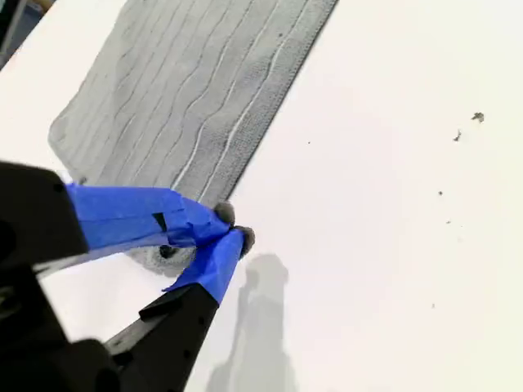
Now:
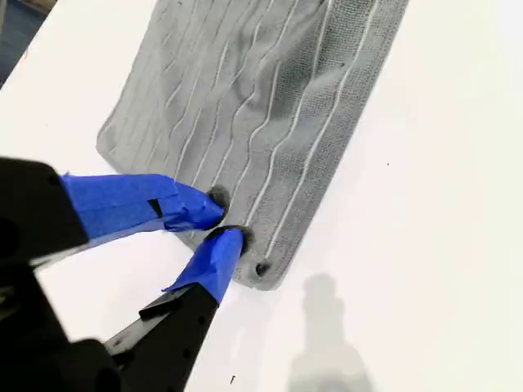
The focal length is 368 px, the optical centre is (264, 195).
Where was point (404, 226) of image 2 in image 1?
[316, 203]
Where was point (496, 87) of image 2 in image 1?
[427, 53]
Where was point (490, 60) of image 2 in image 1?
[425, 25]
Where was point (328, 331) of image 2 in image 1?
[224, 322]
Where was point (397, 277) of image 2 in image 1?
[302, 260]
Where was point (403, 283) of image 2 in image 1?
[306, 267]
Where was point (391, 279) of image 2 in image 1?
[295, 262]
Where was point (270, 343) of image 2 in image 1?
hidden
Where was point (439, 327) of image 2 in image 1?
[336, 318]
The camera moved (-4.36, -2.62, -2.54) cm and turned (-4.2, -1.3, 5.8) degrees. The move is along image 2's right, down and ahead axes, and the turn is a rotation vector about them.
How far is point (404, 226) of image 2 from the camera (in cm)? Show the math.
Same point in image 1: (316, 203)
Lens distortion: small
With the camera's turn undone = (316, 203) rotated by (4.2, 1.3, -5.8) degrees = (324, 170)
Disparity in x = 324 - 404 = -80 px
Pixels from centre = 324 - 264 = 60 px
Depth = (focal length * move right - pixels from centre * move ahead) / disparity = (368 * (-4.36) - 60 * (-2.54)) / (-80) = (-1604.48 - (-152.4)) / (-80) = -1452.08 / (-80) = 18.2 cm
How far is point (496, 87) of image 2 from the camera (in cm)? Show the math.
Same point in image 1: (427, 53)
Lens distortion: small
With the camera's turn undone = (427, 53) rotated by (4.2, 1.3, -5.8) degrees = (425, 2)
Disparity in y = 2 - 87 = -85 px
Pixels from centre = 2 - 195 = -193 px
Depth = (focal length * move down - pixels from centre * move ahead) / disparity = (368 * (-2.62) - (-193) * (-2.54)) / (-85) = (-964.16 - 490.22) / (-85) = -1454.38 / (-85) = 17.1 cm
